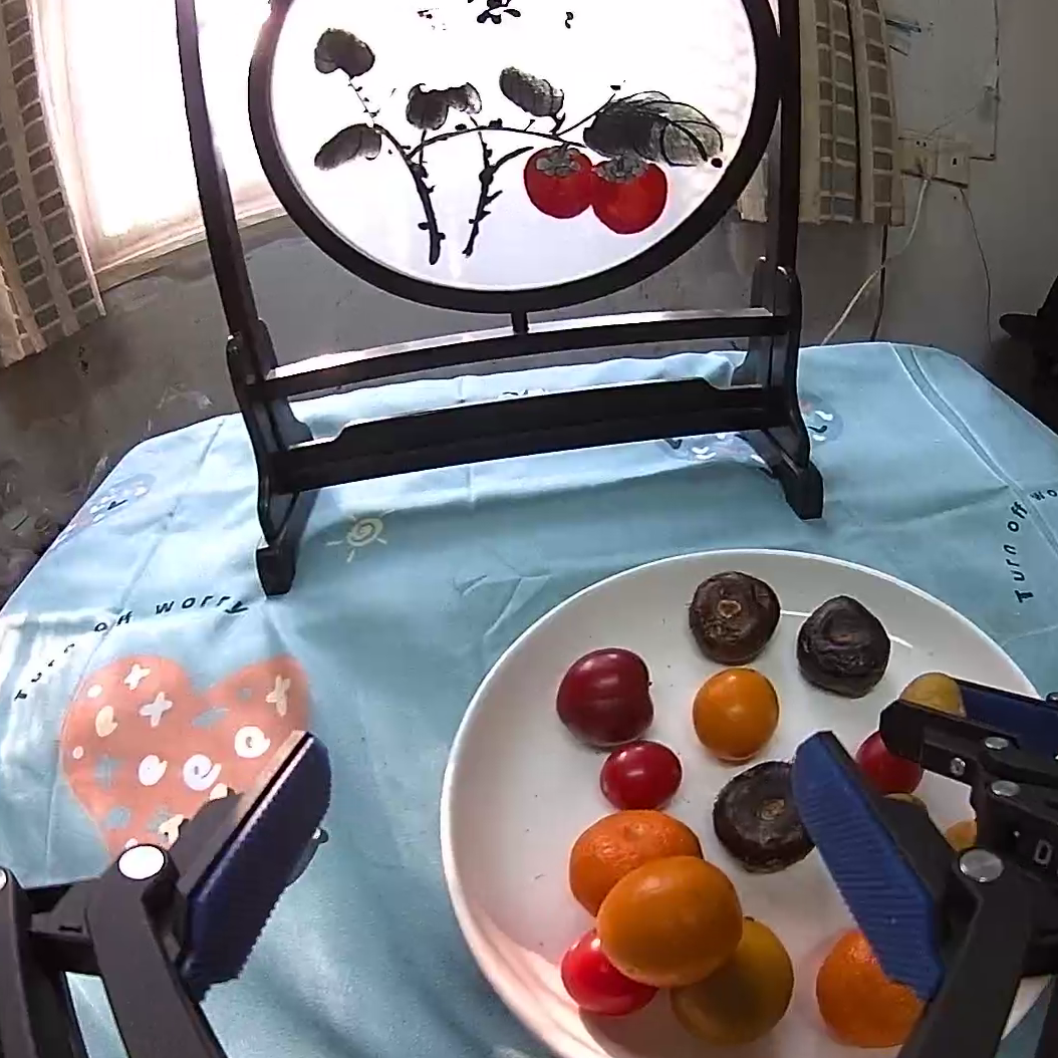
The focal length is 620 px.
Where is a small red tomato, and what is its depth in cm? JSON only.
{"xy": [640, 774], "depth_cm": 21.5}
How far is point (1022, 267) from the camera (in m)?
0.90
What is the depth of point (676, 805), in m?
0.23
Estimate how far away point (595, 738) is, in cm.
23.9
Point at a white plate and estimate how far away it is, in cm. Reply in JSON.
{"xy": [518, 891], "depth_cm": 19.6}
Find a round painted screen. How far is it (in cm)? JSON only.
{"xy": [510, 108], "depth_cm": 26.9}
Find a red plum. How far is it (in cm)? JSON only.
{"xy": [605, 696], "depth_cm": 23.4}
